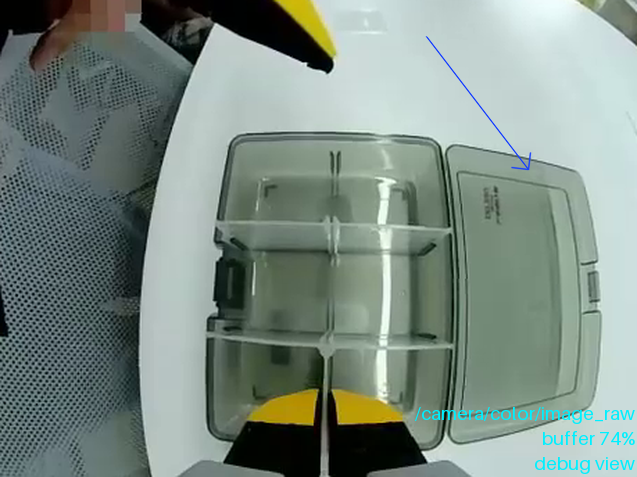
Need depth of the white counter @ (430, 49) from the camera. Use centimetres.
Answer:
In camera coordinates, the white counter @ (430, 49) has a depth of 23 centimetres.
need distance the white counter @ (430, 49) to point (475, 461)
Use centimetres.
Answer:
A string stretched from the white counter @ (430, 49) to point (475, 461) would measure 35 centimetres.
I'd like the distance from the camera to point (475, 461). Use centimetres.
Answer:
The camera sees point (475, 461) at a depth of 14 centimetres.
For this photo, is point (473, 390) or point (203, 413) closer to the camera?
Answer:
Comparing point (473, 390) with point (203, 413), the nearer to the camera is point (473, 390).
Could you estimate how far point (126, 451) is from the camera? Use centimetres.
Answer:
Point (126, 451) is at a depth of 15 centimetres.
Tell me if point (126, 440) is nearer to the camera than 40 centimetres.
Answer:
Yes
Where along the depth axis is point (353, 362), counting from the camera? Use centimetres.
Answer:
The z-distance from the camera to point (353, 362) is 16 centimetres.
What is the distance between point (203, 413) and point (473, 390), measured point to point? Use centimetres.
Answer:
The real-world distance between point (203, 413) and point (473, 390) is approximately 17 centimetres.
